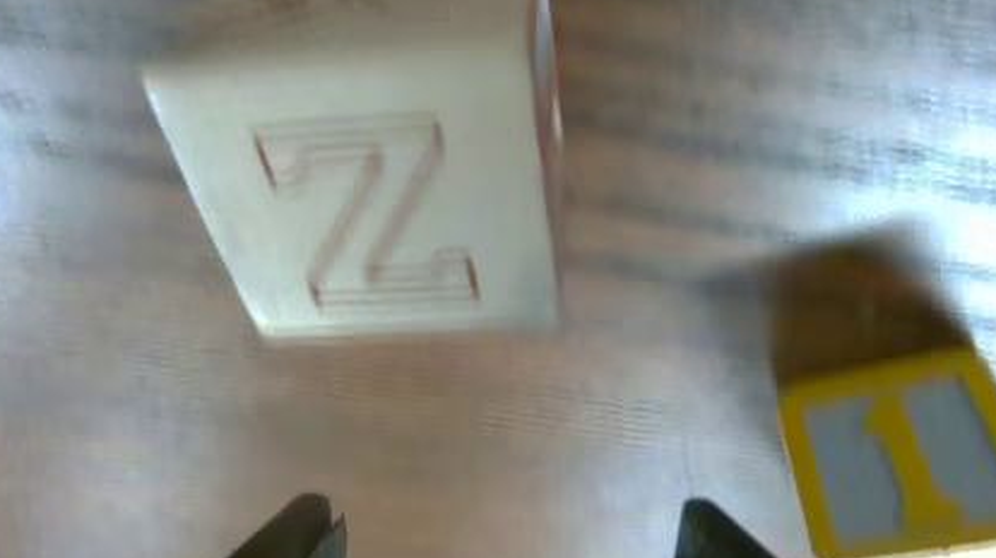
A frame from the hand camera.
Query: With y measured downward from the top of the image, whose center has the higher y number, the tan cube located at <354, 92> or the yellow-marked end block located at <932, 506>?
Result: the yellow-marked end block
Query: After a horizontal flip of the picture, would the yellow-marked end block located at <932, 506> sit further to the right or left than the tan cube located at <354, 92>?
Result: left
Query: If the yellow-marked end block located at <932, 506> tows the tan cube located at <354, 92> behind it, which way is the pair heading in the image, left or right?
Result: right
